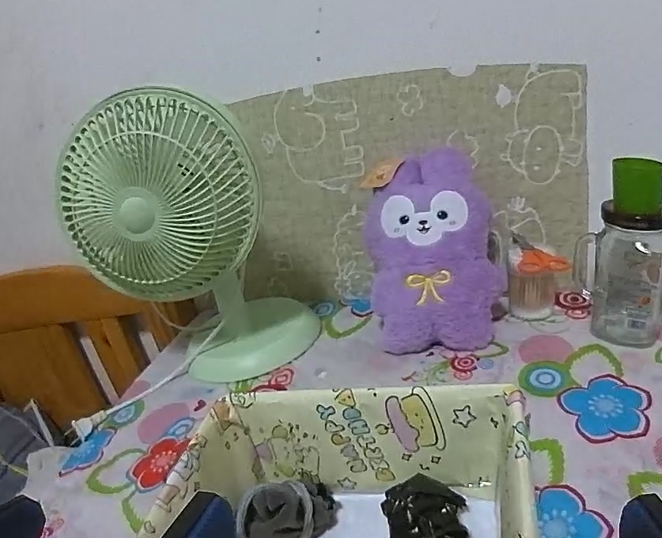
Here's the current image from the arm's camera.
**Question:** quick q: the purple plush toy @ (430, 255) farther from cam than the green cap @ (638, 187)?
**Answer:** yep

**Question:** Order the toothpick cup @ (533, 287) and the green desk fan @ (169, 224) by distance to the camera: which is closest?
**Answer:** green desk fan

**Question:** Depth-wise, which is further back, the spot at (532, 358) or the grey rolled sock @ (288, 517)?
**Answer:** spot at (532, 358)

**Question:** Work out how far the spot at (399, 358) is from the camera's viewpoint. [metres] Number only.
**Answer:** 0.495

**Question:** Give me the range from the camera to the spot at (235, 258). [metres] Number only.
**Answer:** 0.467

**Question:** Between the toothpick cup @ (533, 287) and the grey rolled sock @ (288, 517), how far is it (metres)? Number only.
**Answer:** 0.361

